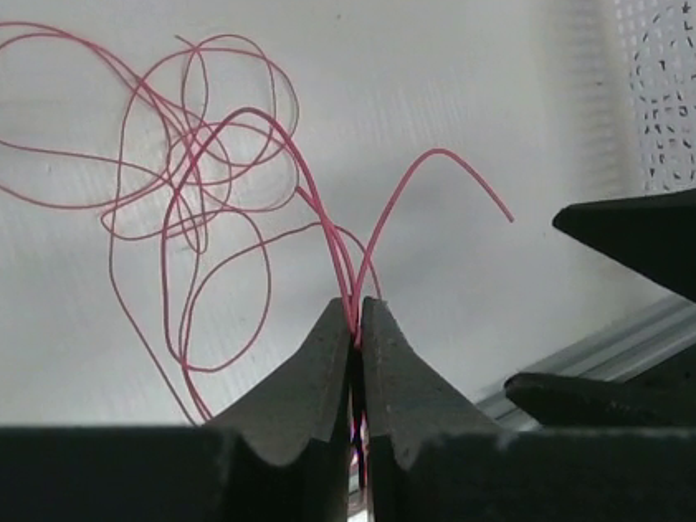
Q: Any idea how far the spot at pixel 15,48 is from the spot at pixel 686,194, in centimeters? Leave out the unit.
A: 31.1
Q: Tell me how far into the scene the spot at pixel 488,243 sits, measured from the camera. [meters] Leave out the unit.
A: 0.444
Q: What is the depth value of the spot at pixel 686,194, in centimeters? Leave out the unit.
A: 24.6
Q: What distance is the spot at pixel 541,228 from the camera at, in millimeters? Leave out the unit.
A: 463
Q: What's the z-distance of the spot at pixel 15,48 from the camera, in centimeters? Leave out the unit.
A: 31.2
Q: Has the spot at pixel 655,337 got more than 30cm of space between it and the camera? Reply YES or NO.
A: YES
